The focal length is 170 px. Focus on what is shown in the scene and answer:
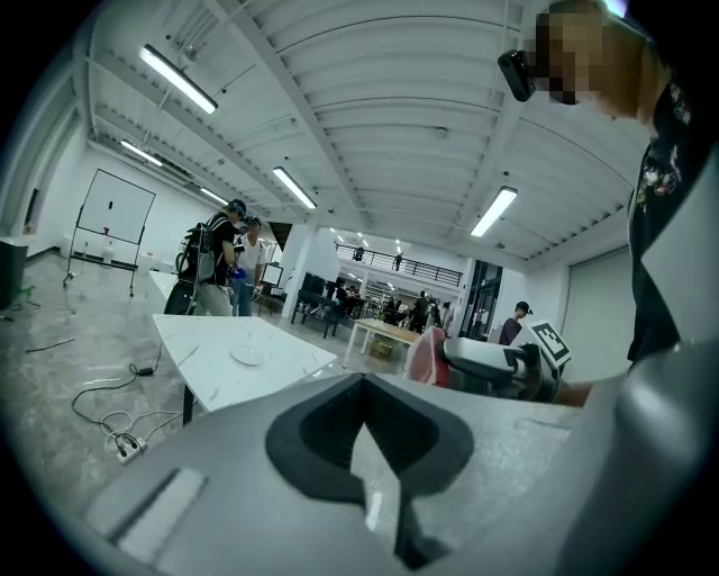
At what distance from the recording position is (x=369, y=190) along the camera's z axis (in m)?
2.794

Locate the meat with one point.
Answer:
(426, 356)

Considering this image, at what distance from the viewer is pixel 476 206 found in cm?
219.3

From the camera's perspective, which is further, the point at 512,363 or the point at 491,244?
the point at 491,244

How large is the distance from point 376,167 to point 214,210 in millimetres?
5506

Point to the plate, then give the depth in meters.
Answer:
(248,356), 0.597 meters

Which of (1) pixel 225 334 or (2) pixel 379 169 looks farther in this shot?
(2) pixel 379 169

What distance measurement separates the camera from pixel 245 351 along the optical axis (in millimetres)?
619

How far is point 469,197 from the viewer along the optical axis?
79.04 inches

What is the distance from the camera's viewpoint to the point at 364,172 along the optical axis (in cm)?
235.0

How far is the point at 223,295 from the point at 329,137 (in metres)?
2.253

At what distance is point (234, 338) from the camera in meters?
0.702

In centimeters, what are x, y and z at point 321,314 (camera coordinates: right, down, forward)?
(-94.0, 60.9, 395.6)

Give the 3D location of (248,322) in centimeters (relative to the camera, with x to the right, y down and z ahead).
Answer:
(-73.6, 21.9, 98.2)

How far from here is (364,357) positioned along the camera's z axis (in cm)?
319.1

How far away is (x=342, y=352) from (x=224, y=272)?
244.5 cm

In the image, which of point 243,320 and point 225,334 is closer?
point 225,334

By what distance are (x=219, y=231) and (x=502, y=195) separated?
273.5 centimetres

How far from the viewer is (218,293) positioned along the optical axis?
1.186m
